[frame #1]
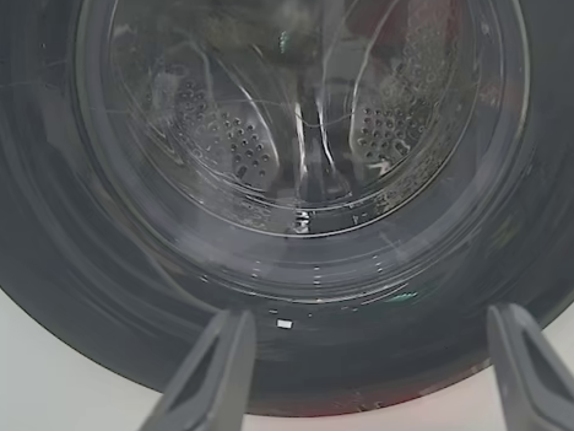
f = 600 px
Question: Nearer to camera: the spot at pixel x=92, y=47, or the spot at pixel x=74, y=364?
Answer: the spot at pixel x=92, y=47

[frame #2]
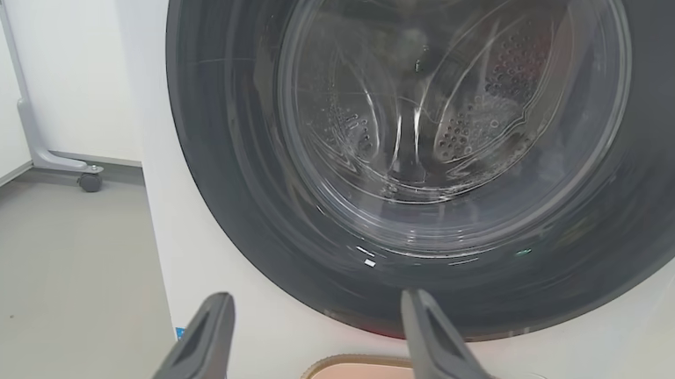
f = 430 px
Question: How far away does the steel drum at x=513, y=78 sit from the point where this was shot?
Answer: roughly 422 millimetres

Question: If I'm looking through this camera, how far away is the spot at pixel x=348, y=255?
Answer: roughly 456 millimetres

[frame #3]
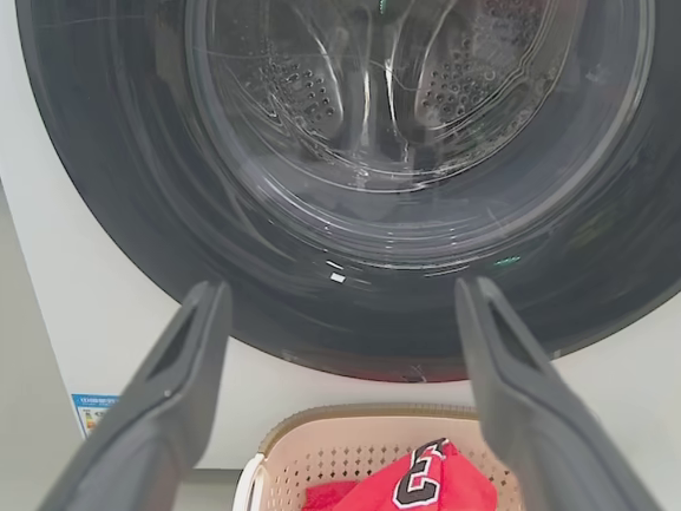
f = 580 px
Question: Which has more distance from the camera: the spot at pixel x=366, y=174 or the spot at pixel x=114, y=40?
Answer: the spot at pixel x=366, y=174

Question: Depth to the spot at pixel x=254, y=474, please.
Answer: roughly 465 millimetres

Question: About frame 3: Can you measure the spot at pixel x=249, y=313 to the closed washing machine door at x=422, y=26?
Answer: roughly 248 millimetres

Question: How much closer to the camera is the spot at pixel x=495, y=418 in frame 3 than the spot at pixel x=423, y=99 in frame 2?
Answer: 362 millimetres

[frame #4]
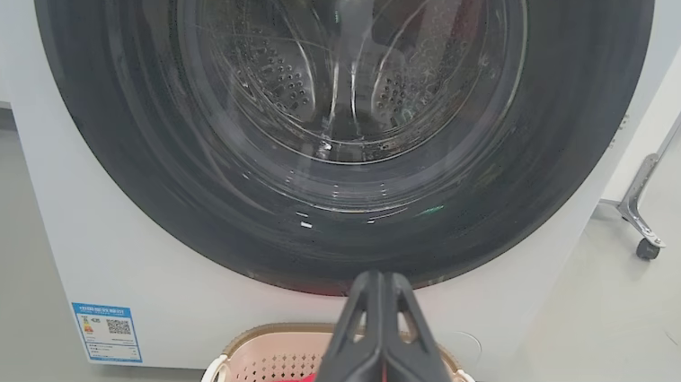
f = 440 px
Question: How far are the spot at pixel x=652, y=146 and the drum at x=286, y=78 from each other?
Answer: roughly 1049 millimetres

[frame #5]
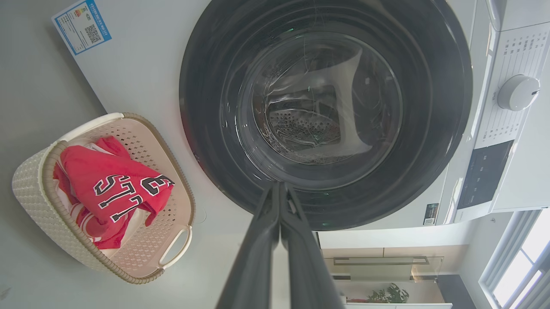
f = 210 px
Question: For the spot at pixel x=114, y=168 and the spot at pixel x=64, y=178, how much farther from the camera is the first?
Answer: roughly 48 millimetres

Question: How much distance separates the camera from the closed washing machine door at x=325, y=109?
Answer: roughly 410 millimetres

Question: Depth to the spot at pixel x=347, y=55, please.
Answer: roughly 346 millimetres

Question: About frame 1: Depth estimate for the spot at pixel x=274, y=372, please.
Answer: roughly 458 millimetres

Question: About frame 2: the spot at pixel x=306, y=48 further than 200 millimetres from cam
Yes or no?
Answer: yes

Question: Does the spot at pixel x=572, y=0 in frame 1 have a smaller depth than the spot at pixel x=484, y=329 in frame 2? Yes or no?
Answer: yes

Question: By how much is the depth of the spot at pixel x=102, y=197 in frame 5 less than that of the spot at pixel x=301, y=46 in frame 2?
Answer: 103 millimetres

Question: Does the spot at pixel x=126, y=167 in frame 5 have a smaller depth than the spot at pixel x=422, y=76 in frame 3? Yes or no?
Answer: yes

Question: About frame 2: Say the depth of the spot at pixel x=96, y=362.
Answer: roughly 634 millimetres

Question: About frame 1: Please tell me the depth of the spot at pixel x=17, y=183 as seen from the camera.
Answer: roughly 394 millimetres

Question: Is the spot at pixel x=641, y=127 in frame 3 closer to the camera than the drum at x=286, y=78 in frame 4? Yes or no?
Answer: yes

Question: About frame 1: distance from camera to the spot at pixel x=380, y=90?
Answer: roughly 443 millimetres

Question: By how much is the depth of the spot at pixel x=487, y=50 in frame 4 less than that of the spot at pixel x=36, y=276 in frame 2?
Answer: 392 millimetres

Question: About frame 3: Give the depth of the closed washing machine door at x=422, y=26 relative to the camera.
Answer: roughly 404 millimetres

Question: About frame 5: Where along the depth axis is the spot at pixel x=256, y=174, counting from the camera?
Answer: roughly 436 millimetres

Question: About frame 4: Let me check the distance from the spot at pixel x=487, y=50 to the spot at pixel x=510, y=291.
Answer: roughly 288 millimetres

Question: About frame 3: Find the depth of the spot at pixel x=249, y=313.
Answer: roughly 451 millimetres

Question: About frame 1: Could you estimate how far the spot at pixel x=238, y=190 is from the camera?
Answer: roughly 481 millimetres

